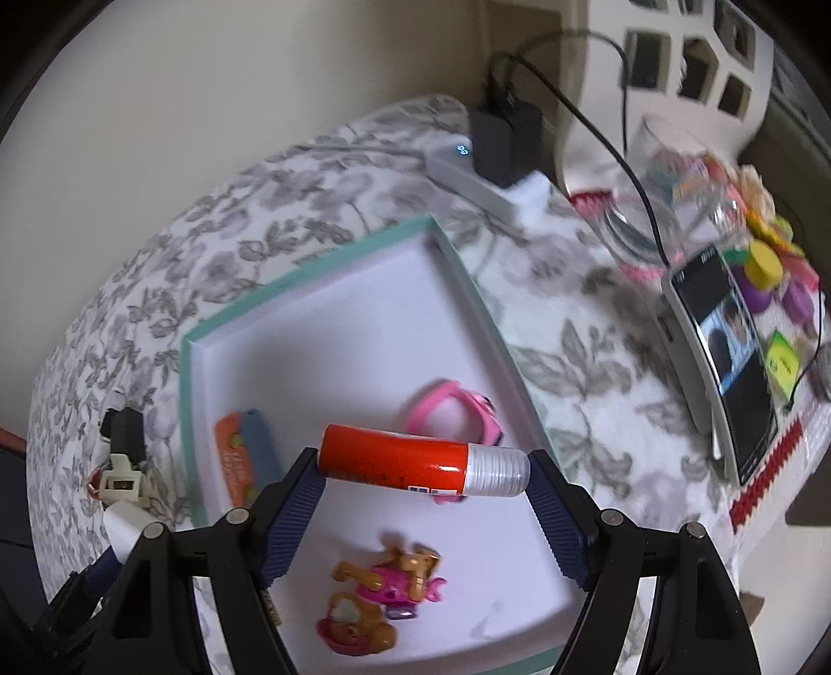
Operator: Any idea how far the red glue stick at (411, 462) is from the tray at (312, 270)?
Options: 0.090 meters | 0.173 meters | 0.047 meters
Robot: 0.173 meters
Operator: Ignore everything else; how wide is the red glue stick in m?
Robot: 0.019 meters
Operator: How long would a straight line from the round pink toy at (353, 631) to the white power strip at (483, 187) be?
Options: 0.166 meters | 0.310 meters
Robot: 0.310 meters
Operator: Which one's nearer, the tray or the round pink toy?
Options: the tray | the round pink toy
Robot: the round pink toy
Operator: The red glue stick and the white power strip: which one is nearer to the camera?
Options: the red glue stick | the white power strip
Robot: the red glue stick
